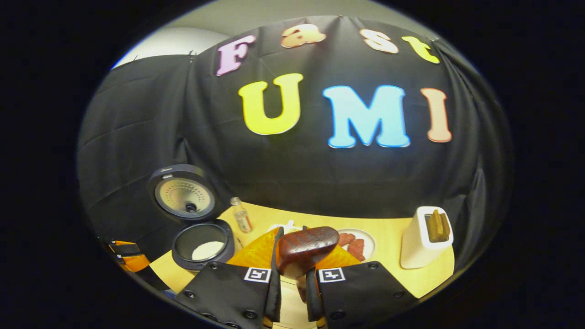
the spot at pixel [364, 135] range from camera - 52 cm
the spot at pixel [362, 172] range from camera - 57 cm
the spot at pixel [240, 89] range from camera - 62 cm
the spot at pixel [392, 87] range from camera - 42 cm
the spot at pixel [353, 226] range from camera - 52 cm
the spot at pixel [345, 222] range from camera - 56 cm
